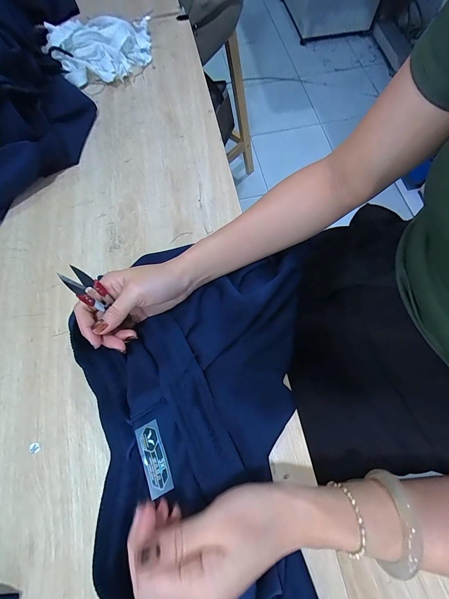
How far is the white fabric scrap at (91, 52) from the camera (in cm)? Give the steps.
Opposite edges: (45, 48), (151, 39)
True size ≈ 20.1 cm
Size in pixels = √((151 - 45)² + (48 - 39)²) = 106 px
Focal length ≈ 280 px
Distance from the camera = focal length · true size / size in pixels = 280 · 20.1 / 106 = 53.1 cm
